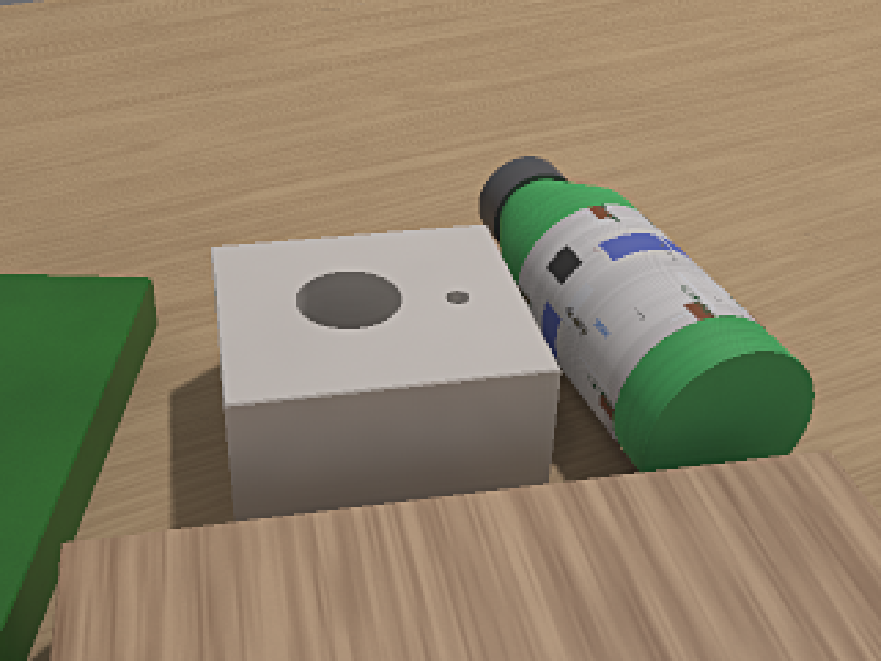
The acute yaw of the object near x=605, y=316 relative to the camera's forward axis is 21 degrees.
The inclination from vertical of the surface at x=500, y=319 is 90 degrees.
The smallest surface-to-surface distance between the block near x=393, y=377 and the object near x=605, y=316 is 0.006 meters.
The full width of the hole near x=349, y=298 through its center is 0.027 meters.
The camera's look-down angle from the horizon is 35 degrees.
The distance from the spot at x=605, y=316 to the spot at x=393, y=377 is 0.060 meters.
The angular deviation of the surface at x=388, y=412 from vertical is 0 degrees.
